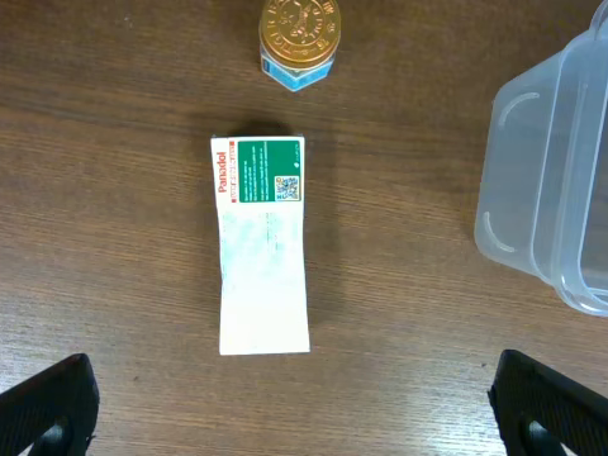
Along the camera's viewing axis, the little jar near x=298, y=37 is 7.8 inches out.
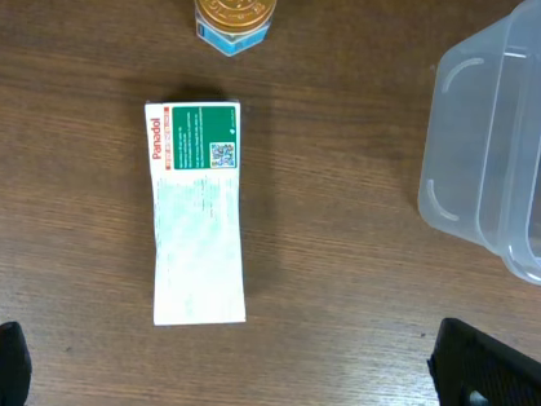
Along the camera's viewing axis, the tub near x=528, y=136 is 6.9 inches out.
